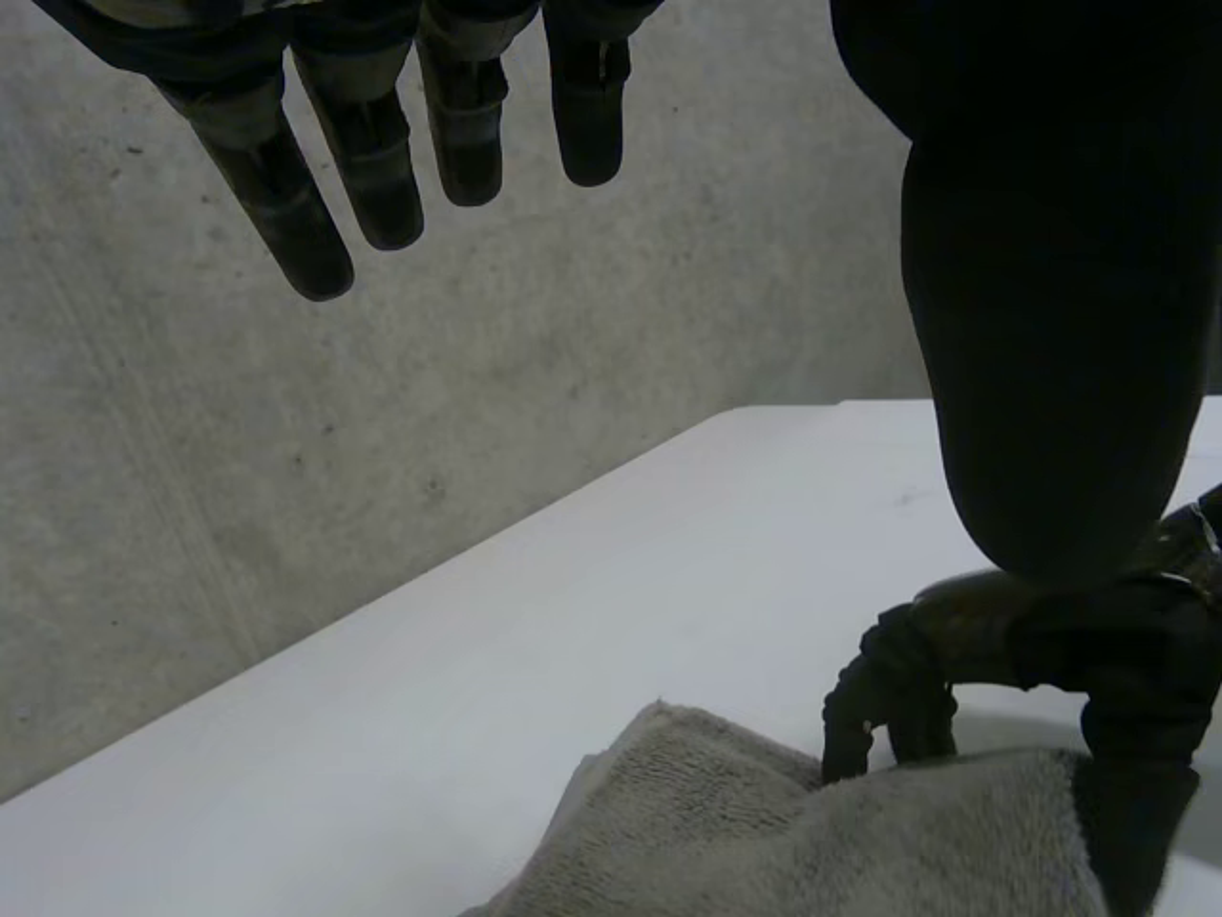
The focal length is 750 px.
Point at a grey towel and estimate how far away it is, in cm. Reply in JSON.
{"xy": [694, 820], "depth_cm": 32.5}
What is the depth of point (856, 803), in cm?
28.8
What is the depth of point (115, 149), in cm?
57.3
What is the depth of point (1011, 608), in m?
0.258
